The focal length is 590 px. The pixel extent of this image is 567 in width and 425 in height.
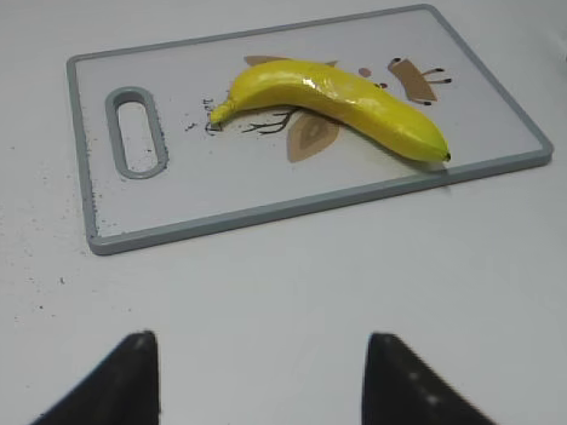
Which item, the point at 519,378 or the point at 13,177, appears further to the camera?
the point at 13,177

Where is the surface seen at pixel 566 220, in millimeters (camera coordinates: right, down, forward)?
(194, 6, 425)

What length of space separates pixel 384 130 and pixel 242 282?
6.11 inches

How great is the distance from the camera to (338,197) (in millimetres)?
423

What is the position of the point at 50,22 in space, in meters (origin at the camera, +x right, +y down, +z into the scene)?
(-0.224, -0.183, 0.567)

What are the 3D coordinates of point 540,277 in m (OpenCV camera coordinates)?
(0.164, 0.042, 0.393)

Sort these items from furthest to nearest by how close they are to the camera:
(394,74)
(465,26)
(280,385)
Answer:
(465,26) → (394,74) → (280,385)

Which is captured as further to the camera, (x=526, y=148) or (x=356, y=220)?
(x=526, y=148)

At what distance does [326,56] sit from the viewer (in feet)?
1.74

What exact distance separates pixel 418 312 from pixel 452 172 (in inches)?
4.80

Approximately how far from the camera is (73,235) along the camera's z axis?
401 millimetres

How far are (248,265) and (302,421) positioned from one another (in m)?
0.11

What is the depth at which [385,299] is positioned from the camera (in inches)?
14.88

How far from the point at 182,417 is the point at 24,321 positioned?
0.12 m

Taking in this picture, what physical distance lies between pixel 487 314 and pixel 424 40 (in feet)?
0.92

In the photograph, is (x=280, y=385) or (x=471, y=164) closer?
(x=280, y=385)

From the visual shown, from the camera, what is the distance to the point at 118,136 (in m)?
0.46

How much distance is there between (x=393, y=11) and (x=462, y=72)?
104 millimetres

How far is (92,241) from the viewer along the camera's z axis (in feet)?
1.28

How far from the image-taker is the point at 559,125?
1.598ft

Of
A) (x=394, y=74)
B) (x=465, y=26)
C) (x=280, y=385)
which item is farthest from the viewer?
(x=465, y=26)

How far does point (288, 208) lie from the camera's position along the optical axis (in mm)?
415

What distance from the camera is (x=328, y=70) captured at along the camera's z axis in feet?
1.53
